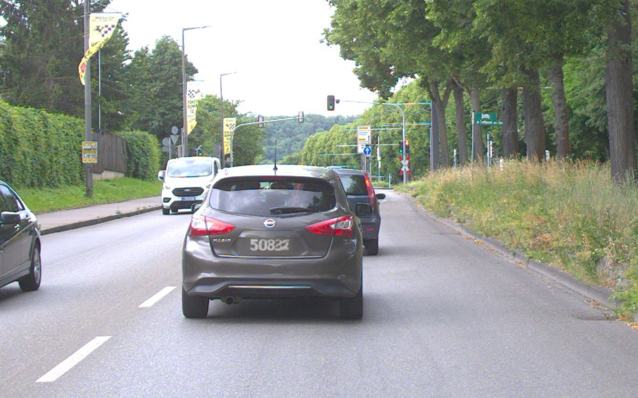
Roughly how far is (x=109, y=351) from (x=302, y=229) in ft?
8.17

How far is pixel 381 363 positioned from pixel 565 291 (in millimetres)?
7824

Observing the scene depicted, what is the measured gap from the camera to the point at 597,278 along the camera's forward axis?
20.3 meters

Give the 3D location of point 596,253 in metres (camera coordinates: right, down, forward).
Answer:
(3.69, 0.71, 21.94)

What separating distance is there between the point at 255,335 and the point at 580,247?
939cm

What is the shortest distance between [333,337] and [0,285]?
500 centimetres

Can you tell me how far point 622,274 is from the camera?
20342mm

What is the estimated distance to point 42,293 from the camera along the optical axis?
20.7m

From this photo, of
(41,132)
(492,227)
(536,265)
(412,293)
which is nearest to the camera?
(412,293)

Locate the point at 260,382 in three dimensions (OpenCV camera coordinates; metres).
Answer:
(-0.41, 1.28, 11.63)

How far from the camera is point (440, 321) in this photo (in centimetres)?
1635

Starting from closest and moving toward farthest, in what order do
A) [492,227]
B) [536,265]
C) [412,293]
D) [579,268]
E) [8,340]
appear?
[8,340]
[412,293]
[579,268]
[536,265]
[492,227]

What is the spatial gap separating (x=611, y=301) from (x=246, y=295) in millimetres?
5159

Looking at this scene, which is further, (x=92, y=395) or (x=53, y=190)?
(x=53, y=190)

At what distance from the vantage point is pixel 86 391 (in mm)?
11217

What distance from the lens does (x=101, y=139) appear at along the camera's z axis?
75.7 meters

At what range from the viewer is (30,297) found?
66.1ft

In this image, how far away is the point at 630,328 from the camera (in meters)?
15.8

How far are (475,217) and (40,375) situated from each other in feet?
99.0

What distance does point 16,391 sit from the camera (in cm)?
1133

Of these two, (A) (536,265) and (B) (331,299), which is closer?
(B) (331,299)

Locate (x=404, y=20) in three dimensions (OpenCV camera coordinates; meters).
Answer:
(2.51, -5.21, 48.29)

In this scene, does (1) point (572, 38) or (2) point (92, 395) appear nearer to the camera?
(2) point (92, 395)
